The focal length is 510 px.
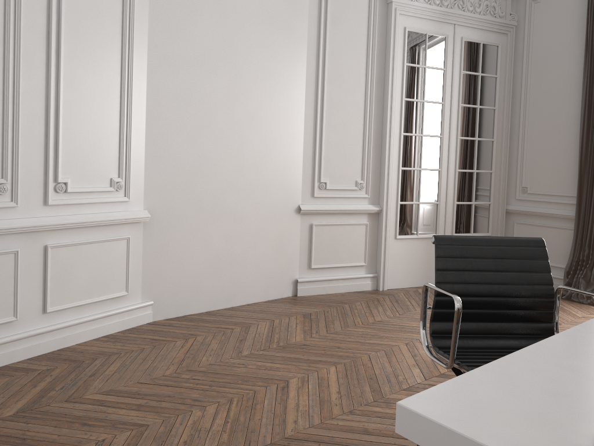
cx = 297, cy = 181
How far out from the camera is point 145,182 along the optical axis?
3.64 m

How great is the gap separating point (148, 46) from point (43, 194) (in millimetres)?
1260

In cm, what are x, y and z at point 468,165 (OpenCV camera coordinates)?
(177, -17, 530)

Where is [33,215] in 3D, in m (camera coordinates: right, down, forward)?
(-1.53, 0.20, 2.99)

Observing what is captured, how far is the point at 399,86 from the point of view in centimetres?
490

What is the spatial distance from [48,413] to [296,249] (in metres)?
2.54

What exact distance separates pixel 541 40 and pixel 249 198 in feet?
11.5

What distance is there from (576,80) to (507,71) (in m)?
0.67

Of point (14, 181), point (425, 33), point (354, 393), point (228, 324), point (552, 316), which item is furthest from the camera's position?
point (425, 33)

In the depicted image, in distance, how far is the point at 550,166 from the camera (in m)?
5.25

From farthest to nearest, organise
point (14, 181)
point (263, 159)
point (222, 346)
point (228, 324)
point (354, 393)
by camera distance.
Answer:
point (263, 159)
point (228, 324)
point (222, 346)
point (14, 181)
point (354, 393)

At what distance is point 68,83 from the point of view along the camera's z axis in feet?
10.2

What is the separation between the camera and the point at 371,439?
2.24 meters

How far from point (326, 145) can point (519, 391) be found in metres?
3.70

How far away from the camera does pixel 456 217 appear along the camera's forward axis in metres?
5.27

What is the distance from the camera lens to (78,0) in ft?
10.3

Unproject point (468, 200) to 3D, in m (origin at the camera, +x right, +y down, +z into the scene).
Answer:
(1.78, 0.20, 5.32)

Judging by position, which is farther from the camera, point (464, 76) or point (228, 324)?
point (464, 76)

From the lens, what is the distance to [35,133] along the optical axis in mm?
2970

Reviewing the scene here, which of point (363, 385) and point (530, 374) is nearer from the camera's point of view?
point (530, 374)

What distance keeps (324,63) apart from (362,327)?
7.55 feet

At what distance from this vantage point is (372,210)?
15.9ft

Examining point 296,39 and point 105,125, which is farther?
point 296,39
